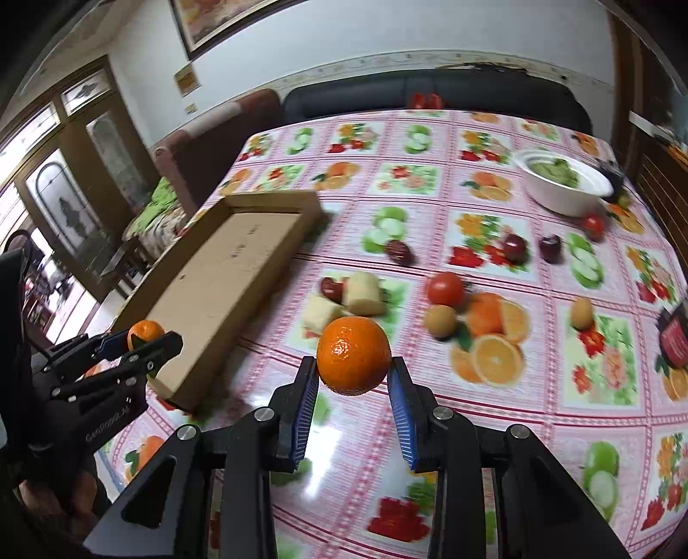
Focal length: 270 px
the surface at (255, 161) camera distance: 0.511m
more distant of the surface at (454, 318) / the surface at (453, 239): the surface at (453, 239)
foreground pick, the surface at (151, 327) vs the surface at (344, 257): the surface at (151, 327)
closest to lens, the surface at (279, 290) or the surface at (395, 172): the surface at (279, 290)
